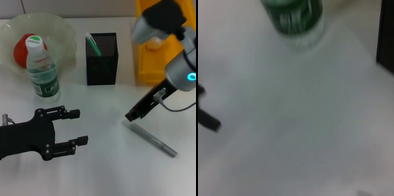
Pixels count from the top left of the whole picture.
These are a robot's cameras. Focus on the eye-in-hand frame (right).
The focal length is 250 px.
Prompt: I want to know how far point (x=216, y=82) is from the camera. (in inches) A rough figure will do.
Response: ~12 in

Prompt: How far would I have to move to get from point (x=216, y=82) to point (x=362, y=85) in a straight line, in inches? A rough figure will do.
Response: ~7 in

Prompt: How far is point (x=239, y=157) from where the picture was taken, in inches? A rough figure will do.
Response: ~11 in

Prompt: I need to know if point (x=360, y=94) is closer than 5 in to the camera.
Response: no

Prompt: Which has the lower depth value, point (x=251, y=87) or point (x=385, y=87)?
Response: point (x=385, y=87)

